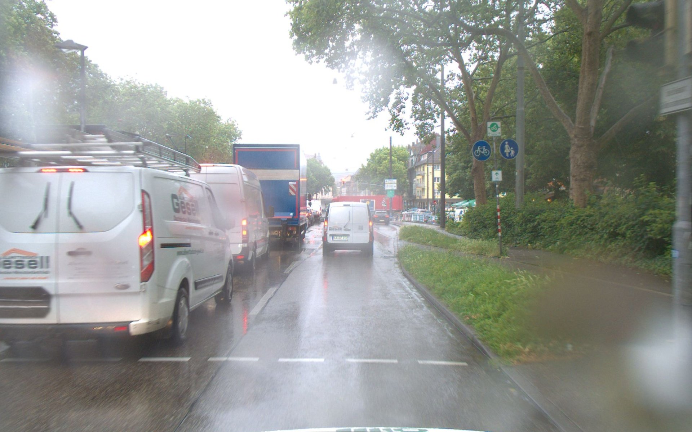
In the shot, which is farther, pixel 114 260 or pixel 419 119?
pixel 419 119

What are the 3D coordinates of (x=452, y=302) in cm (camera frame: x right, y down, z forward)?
(158, 135, 912)

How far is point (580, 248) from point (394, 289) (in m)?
7.75

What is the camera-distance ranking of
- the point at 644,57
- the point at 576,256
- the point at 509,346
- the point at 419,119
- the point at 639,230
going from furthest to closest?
the point at 419,119 > the point at 576,256 > the point at 639,230 > the point at 509,346 > the point at 644,57

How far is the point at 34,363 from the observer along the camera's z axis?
5.28 meters

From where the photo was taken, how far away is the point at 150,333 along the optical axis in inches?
233

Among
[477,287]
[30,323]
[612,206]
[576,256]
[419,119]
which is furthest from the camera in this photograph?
[419,119]

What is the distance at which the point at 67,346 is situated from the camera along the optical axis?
5.66 meters

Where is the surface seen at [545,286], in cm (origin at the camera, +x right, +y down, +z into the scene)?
(286, 105, 859)

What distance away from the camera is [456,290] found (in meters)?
9.53

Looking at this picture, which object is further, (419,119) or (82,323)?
(419,119)

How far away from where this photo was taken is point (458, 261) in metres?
12.2

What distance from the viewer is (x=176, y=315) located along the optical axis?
618 centimetres

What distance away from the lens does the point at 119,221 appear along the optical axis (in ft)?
18.9

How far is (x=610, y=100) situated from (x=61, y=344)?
2993 cm

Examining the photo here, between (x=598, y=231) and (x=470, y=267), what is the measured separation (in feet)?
21.4

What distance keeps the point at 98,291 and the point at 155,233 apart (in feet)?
2.45

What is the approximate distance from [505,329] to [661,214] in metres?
7.65

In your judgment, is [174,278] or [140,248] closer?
[140,248]

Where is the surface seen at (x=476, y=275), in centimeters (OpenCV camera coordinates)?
(211, 102, 984)

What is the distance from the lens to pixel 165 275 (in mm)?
6075

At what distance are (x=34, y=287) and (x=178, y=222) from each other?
1632mm

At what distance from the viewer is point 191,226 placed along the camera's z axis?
23.3ft
